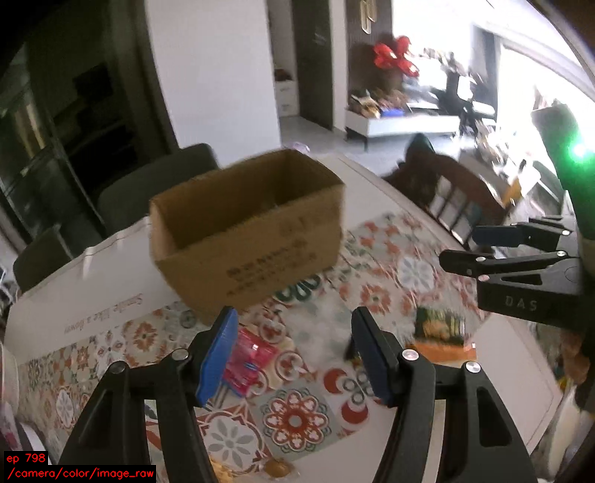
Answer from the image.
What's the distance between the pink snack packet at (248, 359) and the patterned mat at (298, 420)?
approximately 10.1 centimetres

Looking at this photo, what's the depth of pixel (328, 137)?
approximately 247.6 centimetres

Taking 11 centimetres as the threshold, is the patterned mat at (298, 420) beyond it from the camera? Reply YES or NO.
YES

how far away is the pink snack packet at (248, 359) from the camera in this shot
approximately 26.0 centimetres

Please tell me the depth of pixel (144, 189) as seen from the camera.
approximately 49.0 centimetres

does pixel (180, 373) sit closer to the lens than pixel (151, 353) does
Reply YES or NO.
YES

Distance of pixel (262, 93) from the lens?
approximately 104.5 centimetres

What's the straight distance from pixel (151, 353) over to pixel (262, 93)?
approximately 130.3 centimetres

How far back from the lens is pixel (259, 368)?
approximately 26.0 centimetres

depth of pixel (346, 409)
approximately 22.7 centimetres

